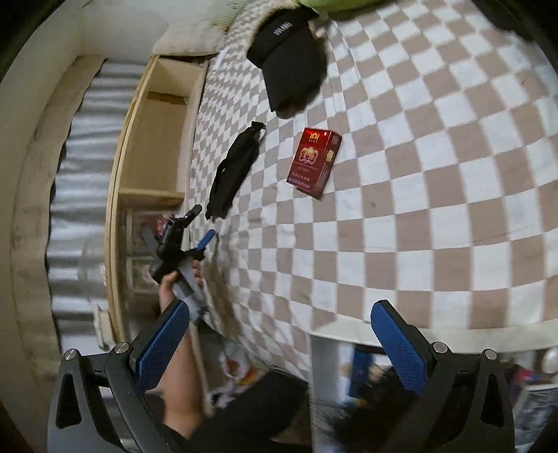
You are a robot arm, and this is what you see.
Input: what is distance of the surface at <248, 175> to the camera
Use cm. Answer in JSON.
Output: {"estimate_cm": 42.3}
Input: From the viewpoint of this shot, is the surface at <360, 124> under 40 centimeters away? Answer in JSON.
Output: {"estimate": true}
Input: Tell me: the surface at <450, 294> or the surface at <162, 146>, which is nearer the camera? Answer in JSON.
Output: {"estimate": "surface at <450, 294>"}
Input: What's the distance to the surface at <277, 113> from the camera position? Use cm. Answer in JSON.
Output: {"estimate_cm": 36.8}
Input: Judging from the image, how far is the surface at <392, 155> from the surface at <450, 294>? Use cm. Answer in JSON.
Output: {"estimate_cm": 15.1}
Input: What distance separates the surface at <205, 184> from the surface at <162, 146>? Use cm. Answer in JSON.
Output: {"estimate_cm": 50.0}
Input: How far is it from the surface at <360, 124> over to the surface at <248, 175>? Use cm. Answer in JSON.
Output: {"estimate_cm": 25.8}
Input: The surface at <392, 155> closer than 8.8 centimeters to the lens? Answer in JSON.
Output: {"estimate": false}
